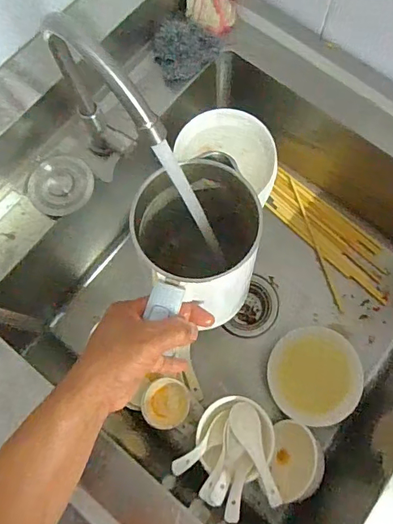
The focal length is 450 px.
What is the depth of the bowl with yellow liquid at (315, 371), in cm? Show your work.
Endpoints: (315, 326), (315, 428)
Real size ≈ 16.7 cm
Apparent size = 428 - 326 = 102 px
Distance from the camera = focal length · real size / apparent size = 450 · 16.7 / 102 = 73.7 cm
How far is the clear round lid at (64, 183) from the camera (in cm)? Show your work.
Endpoints: (26, 187), (94, 187)
Real size ≈ 8.8 cm
Apparent size = 94 - 26 = 68 px
Distance from the camera = focal length · real size / apparent size = 450 · 8.8 / 68 = 58.2 cm
